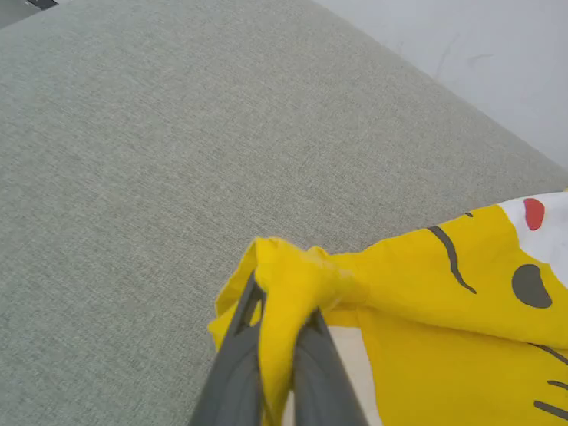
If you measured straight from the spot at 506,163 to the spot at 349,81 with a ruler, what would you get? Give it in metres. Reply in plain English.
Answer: It comes to 0.157 meters.
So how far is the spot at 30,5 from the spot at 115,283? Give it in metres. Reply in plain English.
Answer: Approximately 0.956 meters.
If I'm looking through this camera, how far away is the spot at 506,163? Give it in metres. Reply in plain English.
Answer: Depth: 0.333 meters.
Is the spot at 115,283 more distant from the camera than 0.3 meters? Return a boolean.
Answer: False
